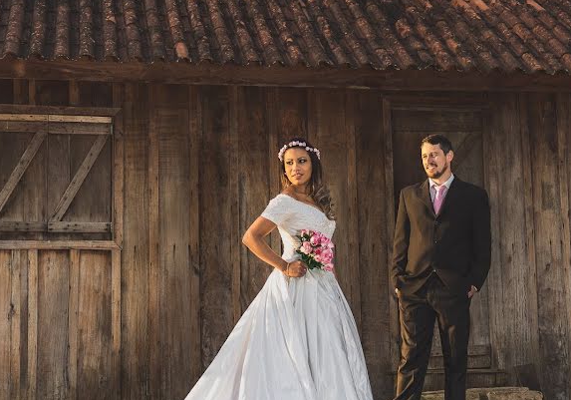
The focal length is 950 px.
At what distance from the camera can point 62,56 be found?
23.9 feet

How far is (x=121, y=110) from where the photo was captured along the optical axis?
8386 mm

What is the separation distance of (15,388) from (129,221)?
169 centimetres

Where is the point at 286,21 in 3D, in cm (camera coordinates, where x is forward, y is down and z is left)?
(853, -162, -1)

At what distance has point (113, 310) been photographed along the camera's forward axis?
8.25m

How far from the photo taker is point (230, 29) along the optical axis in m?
8.15

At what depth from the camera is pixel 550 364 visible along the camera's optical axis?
9090 mm

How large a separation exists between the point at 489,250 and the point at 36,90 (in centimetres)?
413

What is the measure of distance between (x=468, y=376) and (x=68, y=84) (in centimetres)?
455

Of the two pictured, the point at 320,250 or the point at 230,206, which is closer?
the point at 320,250

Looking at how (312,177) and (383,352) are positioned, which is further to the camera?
(383,352)

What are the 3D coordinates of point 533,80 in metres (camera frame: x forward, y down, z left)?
(8.50, -1.08, -2.23)

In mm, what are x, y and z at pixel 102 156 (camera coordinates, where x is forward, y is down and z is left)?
(8370, -389, 1625)

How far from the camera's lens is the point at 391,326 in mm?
8788

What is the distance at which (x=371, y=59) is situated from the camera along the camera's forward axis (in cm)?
798

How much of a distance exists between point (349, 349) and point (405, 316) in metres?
0.58

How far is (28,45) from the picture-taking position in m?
7.42

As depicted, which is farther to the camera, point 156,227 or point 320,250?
point 156,227

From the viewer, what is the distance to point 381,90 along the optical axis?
8925 mm

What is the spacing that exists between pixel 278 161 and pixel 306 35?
1.19 m

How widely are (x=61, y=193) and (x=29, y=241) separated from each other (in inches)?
19.7
